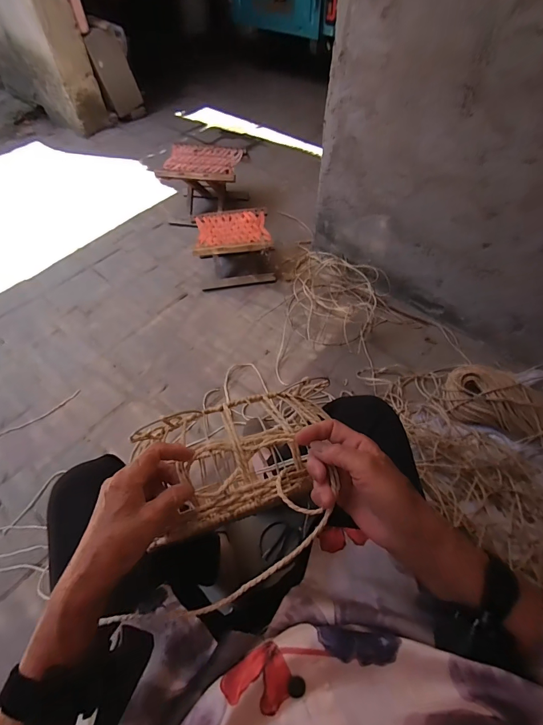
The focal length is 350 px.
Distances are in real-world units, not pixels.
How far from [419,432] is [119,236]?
57.59 inches

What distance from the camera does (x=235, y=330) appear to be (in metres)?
1.250

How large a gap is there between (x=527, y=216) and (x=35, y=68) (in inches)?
103.07

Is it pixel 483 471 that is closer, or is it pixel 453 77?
pixel 453 77

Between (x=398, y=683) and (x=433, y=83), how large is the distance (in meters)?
1.110

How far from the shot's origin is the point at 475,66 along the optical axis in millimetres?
768

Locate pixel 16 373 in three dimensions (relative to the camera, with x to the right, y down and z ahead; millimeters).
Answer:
(-819, 36, 1134)

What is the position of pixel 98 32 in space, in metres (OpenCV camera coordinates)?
(-0.967, -1.842, 1.968)

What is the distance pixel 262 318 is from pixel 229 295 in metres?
0.172

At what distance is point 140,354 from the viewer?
3.752 feet

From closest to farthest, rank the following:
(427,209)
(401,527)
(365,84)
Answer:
(401,527), (365,84), (427,209)

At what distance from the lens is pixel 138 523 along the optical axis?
0.296 metres

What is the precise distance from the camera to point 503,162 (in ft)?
2.849

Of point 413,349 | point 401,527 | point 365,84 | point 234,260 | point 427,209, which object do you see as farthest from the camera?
point 234,260

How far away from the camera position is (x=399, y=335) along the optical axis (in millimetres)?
1252

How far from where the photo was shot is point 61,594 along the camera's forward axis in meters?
0.264

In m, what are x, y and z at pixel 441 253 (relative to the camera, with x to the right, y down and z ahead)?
(0.540, -0.345, 1.118)

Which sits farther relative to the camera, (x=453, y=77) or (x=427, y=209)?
(x=427, y=209)

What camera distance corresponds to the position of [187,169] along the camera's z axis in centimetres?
146.9

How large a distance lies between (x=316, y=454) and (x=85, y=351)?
105.6 centimetres

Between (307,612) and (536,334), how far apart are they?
1.231m

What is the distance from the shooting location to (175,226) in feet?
5.327

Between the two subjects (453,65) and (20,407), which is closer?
(453,65)
